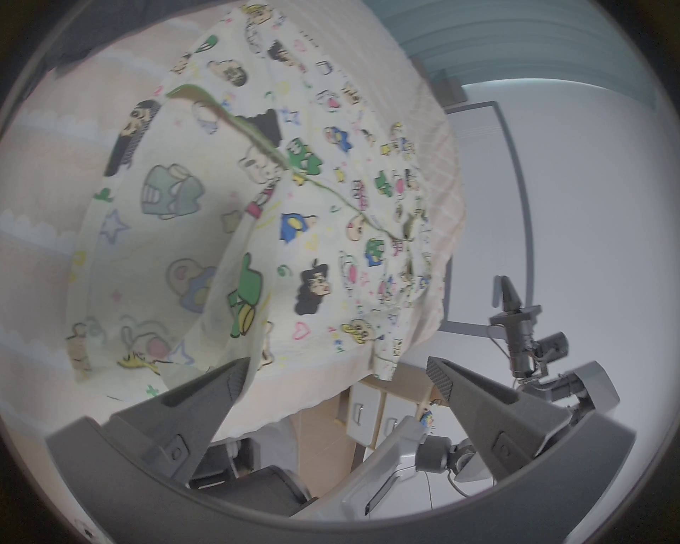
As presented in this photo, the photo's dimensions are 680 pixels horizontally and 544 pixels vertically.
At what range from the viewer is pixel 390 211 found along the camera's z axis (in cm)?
32.5

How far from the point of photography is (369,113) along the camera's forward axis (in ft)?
0.90

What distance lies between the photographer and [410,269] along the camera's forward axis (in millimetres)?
382

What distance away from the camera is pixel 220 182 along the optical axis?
0.416ft

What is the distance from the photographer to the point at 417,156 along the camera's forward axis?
48.4 centimetres

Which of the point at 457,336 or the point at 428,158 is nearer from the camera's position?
the point at 428,158

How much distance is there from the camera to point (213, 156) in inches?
4.62

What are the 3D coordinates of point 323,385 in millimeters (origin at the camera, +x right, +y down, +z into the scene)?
(-21, 156, 228)

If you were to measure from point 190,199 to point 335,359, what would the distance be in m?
0.24

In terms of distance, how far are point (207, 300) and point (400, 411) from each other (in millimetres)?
911

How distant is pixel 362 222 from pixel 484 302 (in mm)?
879

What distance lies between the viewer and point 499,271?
730mm

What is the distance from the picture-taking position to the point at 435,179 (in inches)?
22.10

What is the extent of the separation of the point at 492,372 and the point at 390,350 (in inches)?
33.44

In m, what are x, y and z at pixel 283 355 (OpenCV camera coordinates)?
(-0.057, 0.086, 0.175)

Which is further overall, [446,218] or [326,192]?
[446,218]

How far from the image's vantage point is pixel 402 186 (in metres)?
0.36

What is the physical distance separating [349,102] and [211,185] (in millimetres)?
269

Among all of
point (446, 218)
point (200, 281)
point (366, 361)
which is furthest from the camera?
point (446, 218)

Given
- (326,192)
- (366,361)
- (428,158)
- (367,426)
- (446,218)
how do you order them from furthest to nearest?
(367,426), (446,218), (428,158), (366,361), (326,192)

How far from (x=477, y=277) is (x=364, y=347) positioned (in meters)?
0.84

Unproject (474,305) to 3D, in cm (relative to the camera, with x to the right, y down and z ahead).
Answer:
(68.5, 16.9, 79.3)
